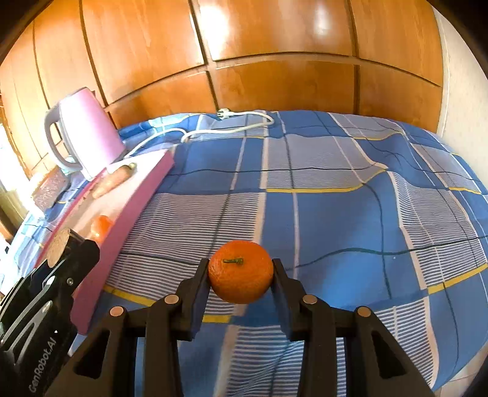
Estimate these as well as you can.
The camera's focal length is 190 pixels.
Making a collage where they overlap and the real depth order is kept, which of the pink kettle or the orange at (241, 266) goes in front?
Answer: the orange
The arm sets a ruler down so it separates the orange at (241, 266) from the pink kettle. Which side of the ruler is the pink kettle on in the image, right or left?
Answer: left
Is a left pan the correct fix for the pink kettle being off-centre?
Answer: yes
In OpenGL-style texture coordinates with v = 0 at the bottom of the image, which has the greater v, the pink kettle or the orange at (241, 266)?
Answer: the pink kettle
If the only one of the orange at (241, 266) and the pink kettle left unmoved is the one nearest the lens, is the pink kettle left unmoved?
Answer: no
